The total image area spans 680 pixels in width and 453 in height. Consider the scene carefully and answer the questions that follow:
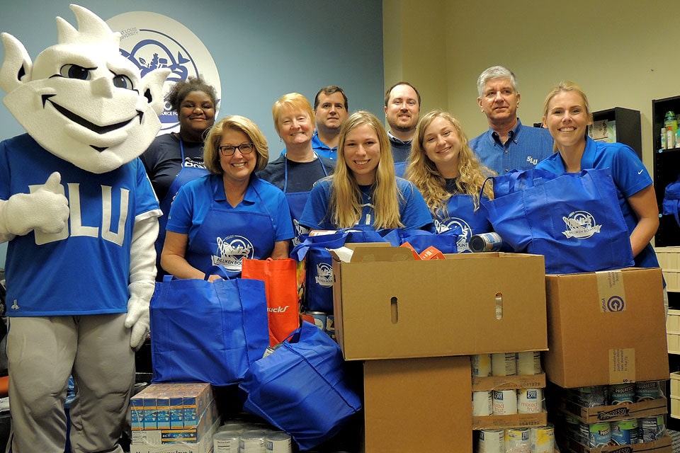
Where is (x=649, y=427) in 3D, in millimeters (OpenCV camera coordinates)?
(1082, 705, 2033)

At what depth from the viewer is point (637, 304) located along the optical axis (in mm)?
1998

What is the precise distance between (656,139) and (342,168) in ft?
7.99

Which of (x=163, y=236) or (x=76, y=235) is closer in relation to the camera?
(x=76, y=235)

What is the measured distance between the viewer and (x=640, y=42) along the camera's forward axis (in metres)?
4.13

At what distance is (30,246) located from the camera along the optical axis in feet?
6.58

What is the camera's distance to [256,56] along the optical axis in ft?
15.5

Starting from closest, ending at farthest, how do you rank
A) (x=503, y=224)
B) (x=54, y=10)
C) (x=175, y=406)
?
(x=175, y=406)
(x=503, y=224)
(x=54, y=10)

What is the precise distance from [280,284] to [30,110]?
1098mm

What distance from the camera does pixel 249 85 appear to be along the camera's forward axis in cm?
468

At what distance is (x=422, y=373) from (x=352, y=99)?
142 inches

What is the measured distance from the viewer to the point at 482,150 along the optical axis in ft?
10.5

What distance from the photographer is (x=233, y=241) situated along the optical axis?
2.45 m

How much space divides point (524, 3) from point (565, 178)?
11.2 feet

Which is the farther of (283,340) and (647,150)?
(647,150)

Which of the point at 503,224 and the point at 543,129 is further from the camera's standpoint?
the point at 543,129

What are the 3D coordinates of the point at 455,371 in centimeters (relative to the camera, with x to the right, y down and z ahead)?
(39, 49, 195)

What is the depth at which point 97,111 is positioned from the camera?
2.05m

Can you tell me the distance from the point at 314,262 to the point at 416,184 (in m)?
0.70

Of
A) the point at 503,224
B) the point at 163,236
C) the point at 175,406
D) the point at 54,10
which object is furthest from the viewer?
the point at 54,10

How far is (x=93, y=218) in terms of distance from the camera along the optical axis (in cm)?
205

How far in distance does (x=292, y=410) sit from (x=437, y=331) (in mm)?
556

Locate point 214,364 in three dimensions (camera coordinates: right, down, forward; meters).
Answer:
(-0.44, 0.48, 2.03)
